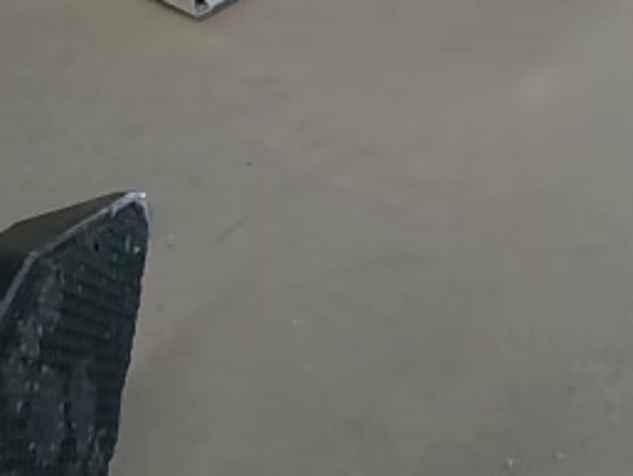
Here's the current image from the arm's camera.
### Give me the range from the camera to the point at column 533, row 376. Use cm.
Roughly 14.0 centimeters

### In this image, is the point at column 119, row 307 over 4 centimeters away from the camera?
Yes

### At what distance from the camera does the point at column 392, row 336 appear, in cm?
Roughly 14.5 centimeters

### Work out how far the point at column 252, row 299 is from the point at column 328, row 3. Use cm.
Roughly 8.4 centimeters

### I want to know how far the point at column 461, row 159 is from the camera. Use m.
Roughly 0.172 meters

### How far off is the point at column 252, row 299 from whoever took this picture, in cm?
Roughly 15.0 centimeters

